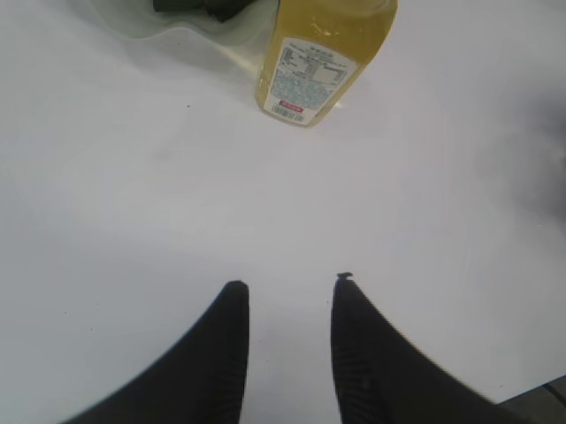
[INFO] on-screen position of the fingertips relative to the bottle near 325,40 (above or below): Below.
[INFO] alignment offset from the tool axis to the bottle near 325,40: 0.018 metres right; 0.068 metres up.
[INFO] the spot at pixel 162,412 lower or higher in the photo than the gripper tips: Lower.
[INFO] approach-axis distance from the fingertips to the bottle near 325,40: 0.135 metres.
